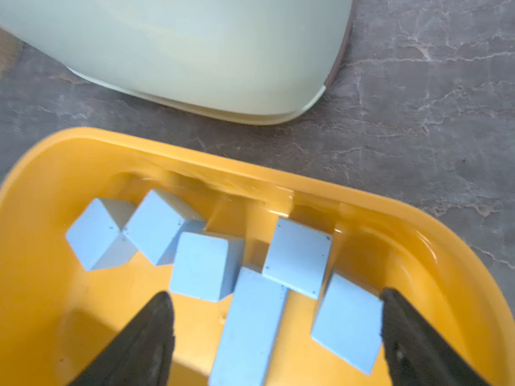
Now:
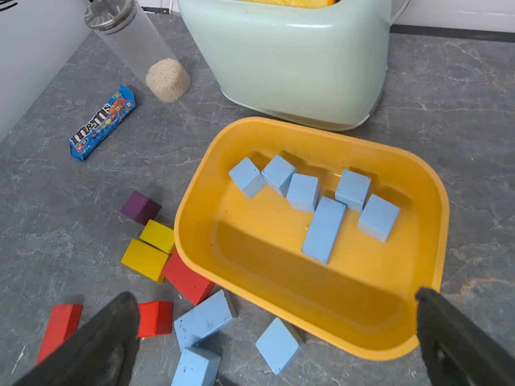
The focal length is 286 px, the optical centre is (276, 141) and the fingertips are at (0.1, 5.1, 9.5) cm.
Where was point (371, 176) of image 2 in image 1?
[332, 231]
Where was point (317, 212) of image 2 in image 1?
[236, 295]
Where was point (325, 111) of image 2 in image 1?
[231, 96]
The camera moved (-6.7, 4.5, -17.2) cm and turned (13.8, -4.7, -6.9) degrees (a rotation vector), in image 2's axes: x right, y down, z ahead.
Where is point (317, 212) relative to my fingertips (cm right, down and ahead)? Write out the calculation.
Same point in image 1: (236, 295)
Lens distortion: small
Corrected for the turn = (236, 295) rotated by (-13.8, 4.7, 6.9) degrees = (229, 390)
Shift in y = 390 − 212 = 178 px
Pixels from centre = 390 − 141 = 249 px
Depth = (focal length × move down − pixels from centre × move ahead) ÷ shift = (286 × 4.5 − 249 × (-17.2)) ÷ 178 = (1287 − (-4282.8)) ÷ 178 = 5569.8 ÷ 178 = 31.3 cm
Right of the camera ≈ 4.5 cm
Down from the camera ≈ 7.3 cm
From the fingertips = (right, down, depth) − fingertips = (4.5, 7.3, 31.3) − (0.1, 5.1, 9.5) = (4.4, 2.2, 21.8) cm
Would the fingertips close on that exact spot? no
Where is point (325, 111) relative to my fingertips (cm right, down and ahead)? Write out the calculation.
Same point in image 1: (231, 96)
Lens distortion: small
Corrected for the turn = (231, 96) rotated by (-13.8, 4.7, 6.9) degrees = (257, 162)
Shift in x = 257 − 325 = -68 px
Pixels from centre = 257 − 276 = -19 px
Depth = (focal length × move right − pixels from centre × move ahead) ÷ shift = (286 × (-6.7) − (-19) × (-17.2)) ÷ (-68) = (-1916.2 − 326.8) ÷ (-68) = -2243 ÷ (-68) = 33.0 cm
Right of the camera ≈ 5.6 cm
Down from the camera ≈ -3.2 cm
From the fingertips = (right, down, depth) − fingertips = (5.6, -3.2, 33.0) − (0.1, 5.1, 9.5) = (5.5, -8.3, 23.5) cm
Would the fingertips close on that exact spot? no
